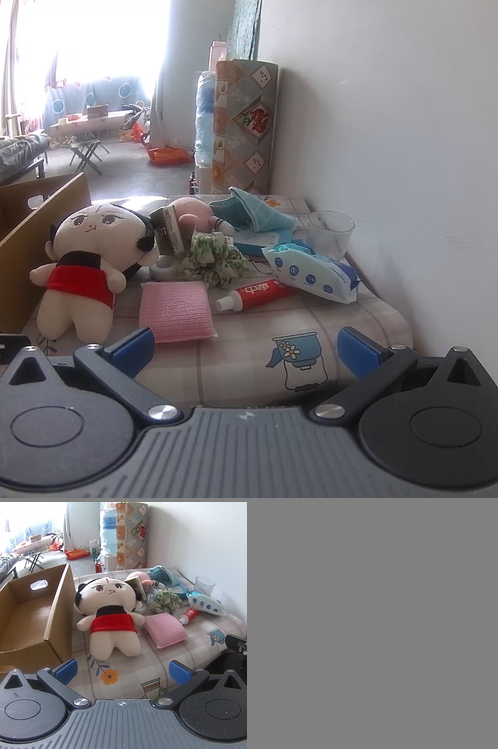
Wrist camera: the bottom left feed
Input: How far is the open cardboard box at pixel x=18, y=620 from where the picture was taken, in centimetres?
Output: The camera is 41 centimetres from the open cardboard box at pixel x=18, y=620.
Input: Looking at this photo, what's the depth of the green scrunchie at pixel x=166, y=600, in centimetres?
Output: It's about 36 centimetres away.
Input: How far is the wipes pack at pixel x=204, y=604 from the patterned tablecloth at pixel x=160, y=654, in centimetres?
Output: Approximately 22 centimetres.
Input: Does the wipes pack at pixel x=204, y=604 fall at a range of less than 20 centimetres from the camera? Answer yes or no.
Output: No
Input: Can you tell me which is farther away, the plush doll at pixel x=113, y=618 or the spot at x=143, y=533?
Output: It's the spot at x=143, y=533.
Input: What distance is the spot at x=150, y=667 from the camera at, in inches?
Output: About 11 inches.
